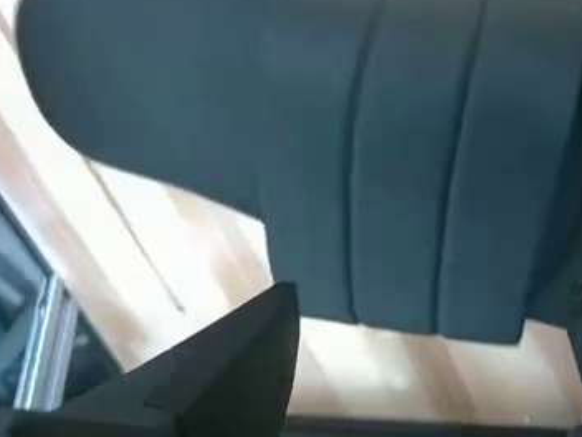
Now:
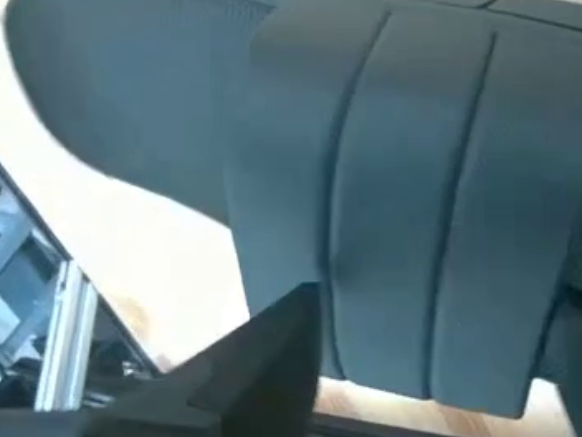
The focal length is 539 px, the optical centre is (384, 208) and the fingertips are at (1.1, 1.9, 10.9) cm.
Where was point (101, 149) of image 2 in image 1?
[106, 139]
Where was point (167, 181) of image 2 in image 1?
[174, 165]
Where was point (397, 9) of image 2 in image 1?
out of view
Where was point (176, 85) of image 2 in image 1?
[183, 70]
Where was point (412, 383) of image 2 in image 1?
[421, 319]
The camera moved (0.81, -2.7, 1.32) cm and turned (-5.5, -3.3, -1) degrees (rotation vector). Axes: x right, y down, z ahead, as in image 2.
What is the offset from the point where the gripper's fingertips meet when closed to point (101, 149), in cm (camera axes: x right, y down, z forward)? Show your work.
Same point in image 1: (106, 139)
Lens distortion: small
With the camera's turn undone = (106, 139) rotated by (5.5, 3.3, 1) degrees = (142, 84)
Disparity in y = 84 − 149 = -65 px
Pixels from centre = 84 − 208 = -124 px
Depth = (focal length × move down − pixels from centre × move ahead) / disparity = (539 × (-2.7) − (-124) × 1.32) / (-65) = (-1455.3 − (-163.68)) / (-65) = -1291.62 / (-65) = 19.9 cm
Right of the camera = (x − centre x) × depth / focal length = (101 − 384) × 19.9 / 539 = -10.4 cm
Down from the camera = (y − centre y) × depth / focal length = (149 − 208) × 19.9 / 539 = -2.2 cm
From the fingertips = (right, down, depth) − fingertips = (-10.4, -2.2, 19.9) − (1.1, 1.9, 10.9) = (-11.5, -4.1, 9.0) cm
Would the fingertips close on that exact spot? no
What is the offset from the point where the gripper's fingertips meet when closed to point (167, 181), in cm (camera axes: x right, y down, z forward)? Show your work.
Same point in image 1: (174, 165)
Lens distortion: small
With the camera's turn undone = (174, 165) rotated by (5.5, 3.3, 1) degrees = (208, 110)
Disparity in y = 110 − 181 = -71 px
Pixels from centre = 110 − 208 = -98 px
Depth = (focal length × move down − pixels from centre × move ahead) / disparity = (539 × (-2.7) − (-98) × 1.32) / (-71) = (-1455.3 − (-129.36)) / (-71) = -1325.94 / (-71) = 18.7 cm
Right of the camera = (x − centre x) × depth / focal length = (167 − 384) × 18.7 / 539 = -7.5 cm
Down from the camera = (y − centre y) × depth / focal length = (181 − 208) × 18.7 / 539 = -0.9 cm
From the fingertips = (right, down, depth) − fingertips = (-7.5, -0.9, 18.7) − (1.1, 1.9, 10.9) = (-8.6, -2.8, 7.8) cm
Would the fingertips close on that exact spot? no
